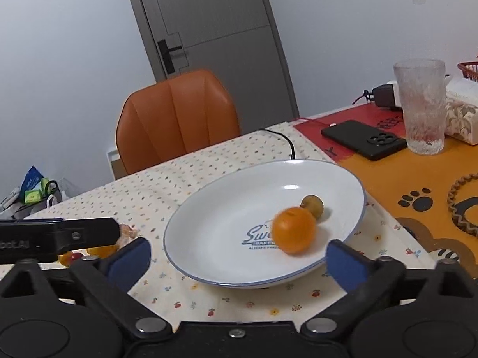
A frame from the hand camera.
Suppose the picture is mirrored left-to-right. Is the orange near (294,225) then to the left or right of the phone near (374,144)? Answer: Right.
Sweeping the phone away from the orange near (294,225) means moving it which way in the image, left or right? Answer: Right.
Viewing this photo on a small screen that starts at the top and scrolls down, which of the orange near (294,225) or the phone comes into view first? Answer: The phone.
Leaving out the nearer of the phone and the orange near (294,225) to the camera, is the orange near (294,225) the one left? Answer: No.
